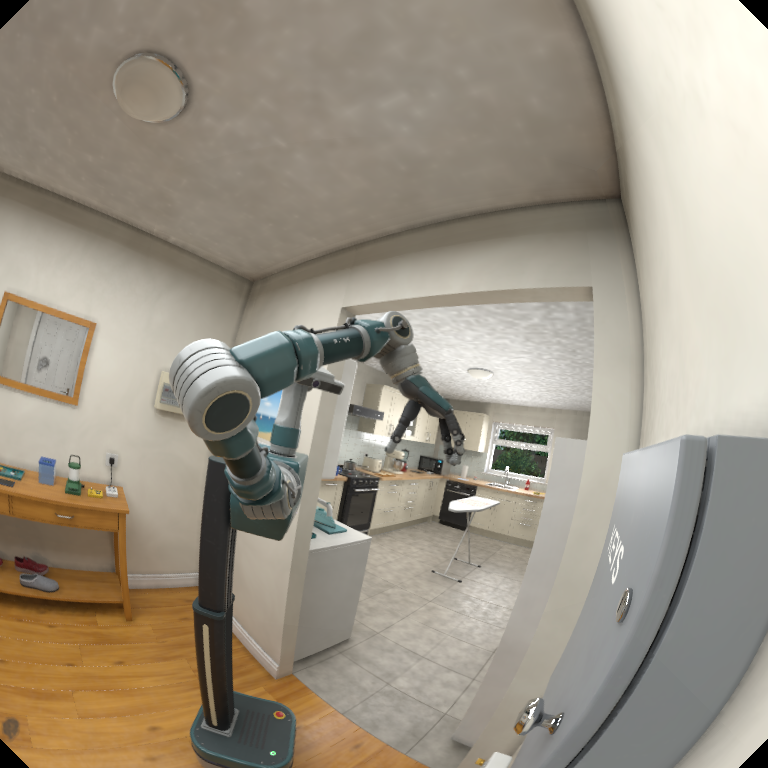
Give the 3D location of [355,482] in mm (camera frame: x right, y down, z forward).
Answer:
(-334, 1156, 3565)

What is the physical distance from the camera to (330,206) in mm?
1196

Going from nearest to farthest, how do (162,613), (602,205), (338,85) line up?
(338,85)
(602,205)
(162,613)

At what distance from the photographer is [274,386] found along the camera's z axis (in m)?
0.372

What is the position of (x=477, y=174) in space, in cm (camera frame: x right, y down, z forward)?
(31.5, -70.6, 86.7)

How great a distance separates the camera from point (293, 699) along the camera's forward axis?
997mm

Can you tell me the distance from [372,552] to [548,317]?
3.242 m

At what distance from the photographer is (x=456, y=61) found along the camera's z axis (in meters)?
0.466

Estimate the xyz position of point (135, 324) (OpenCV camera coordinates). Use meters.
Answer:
(-1.541, -0.369, 1.505)

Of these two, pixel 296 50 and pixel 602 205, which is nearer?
pixel 296 50

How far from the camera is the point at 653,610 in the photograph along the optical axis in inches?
3.20

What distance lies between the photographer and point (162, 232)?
1473mm

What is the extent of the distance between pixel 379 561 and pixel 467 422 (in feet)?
10.564

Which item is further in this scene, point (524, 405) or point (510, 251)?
point (524, 405)

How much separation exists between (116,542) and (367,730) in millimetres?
1824

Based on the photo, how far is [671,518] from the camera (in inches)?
3.62

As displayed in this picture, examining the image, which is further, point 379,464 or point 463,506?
point 379,464

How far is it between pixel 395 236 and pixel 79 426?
207.6cm

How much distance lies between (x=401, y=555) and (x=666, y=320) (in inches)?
153.07

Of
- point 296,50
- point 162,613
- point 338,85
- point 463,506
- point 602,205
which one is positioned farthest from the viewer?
point 463,506

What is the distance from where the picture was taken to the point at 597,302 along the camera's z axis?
2.457 ft

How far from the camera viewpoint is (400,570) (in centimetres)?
307.7

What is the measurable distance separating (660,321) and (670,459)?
53.2 centimetres
